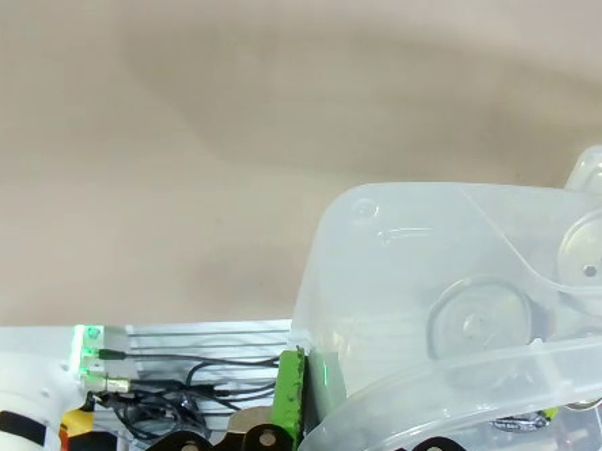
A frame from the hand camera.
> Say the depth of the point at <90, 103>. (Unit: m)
Maybe 0.261 metres.
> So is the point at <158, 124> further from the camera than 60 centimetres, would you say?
no
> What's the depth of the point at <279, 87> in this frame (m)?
0.275 metres or so.
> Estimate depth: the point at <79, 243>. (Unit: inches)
Close to 12.9 inches.
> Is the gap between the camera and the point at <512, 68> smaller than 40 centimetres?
yes
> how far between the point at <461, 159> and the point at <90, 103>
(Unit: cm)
About 24.1 centimetres.
